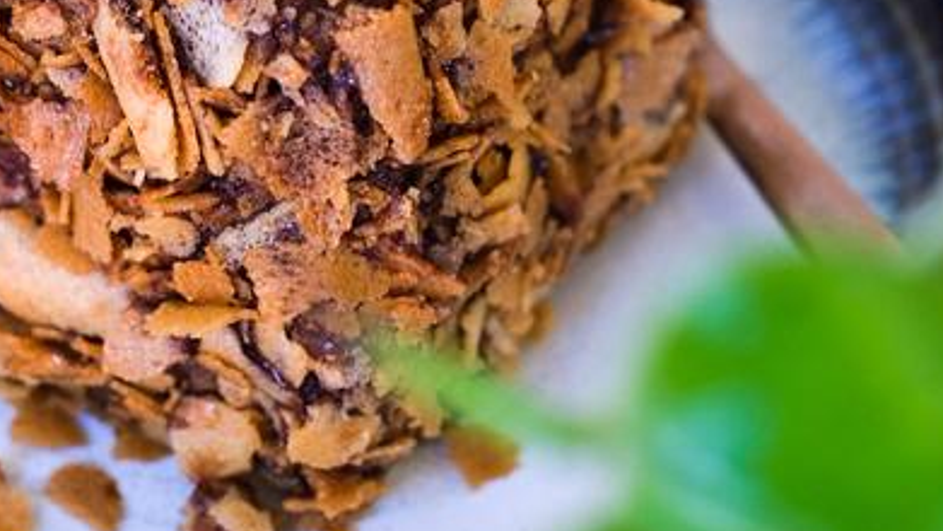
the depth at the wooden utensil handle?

The wooden utensil handle lies at roughly 9.8 inches from the camera.

